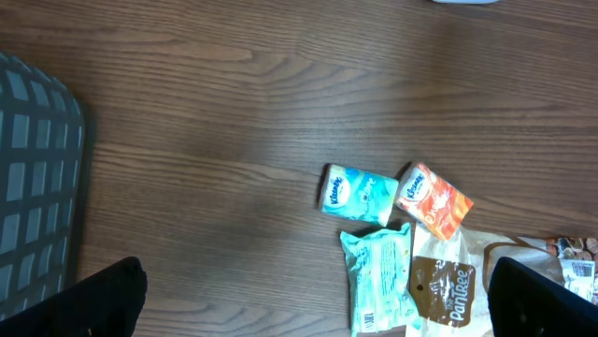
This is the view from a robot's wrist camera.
The point at (506,115) lies at roughly 355 millimeters from the camera.
The depth at the point at (291,50) is 335 millimeters.
The distance between the camera and the point at (234,301) comes out to 342 millimeters.
In this image, the depth of the point at (154,279) is roughly 335 millimeters.
The distance from the camera to the point at (386,131) is 346 millimeters.
In this image, the depth of the point at (575,283) is roughly 333 millimeters.
